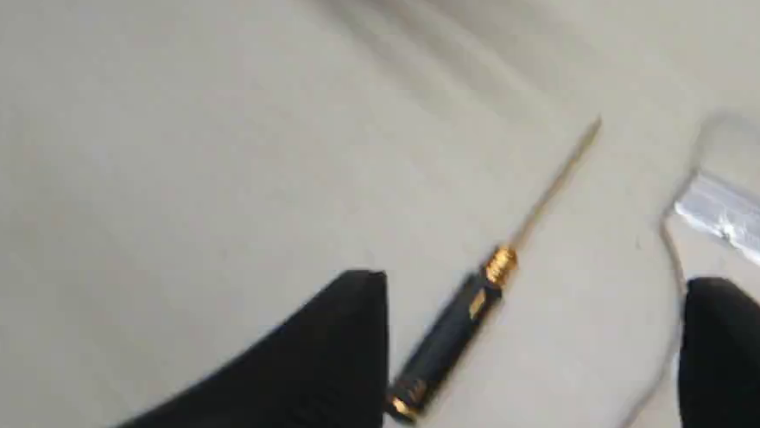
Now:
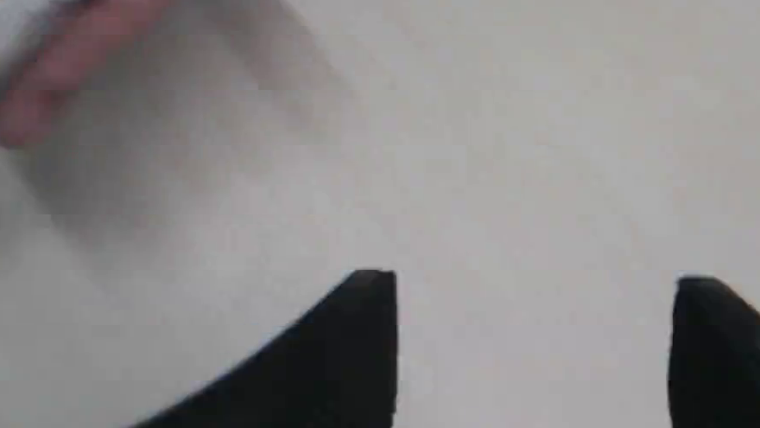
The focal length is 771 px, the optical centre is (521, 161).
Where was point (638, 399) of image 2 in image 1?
[599, 84]
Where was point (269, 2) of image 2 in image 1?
out of view
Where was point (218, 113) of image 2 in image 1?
out of view
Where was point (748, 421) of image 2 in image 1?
on the gripper
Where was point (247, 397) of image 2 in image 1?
on the gripper
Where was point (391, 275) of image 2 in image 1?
on the gripper
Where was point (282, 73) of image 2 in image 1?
out of view
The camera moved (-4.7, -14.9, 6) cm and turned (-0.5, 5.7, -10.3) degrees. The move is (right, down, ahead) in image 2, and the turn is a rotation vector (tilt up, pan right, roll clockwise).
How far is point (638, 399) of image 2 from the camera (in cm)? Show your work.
In image 1: (599, 84)
Lens distortion: small
Corrected for the turn = (599, 84) rotated by (0.5, -5.7, 10.3) degrees = (536, 86)
Parallax in y = 86 − 399 = -313 px
Pixels from centre = 86 − 161 = -75 px
Depth = (focal length × move down − pixels from centre × move ahead) / parallax = (771 × (-14.9) − (-75) × 6) / (-313) = (-11487.9 − (-450)) / (-313) = -11037.9 / (-313) = 35.3 cm
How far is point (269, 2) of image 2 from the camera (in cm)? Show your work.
In image 1: out of view, so can't triangulate
Depth ≈ 42.9 cm
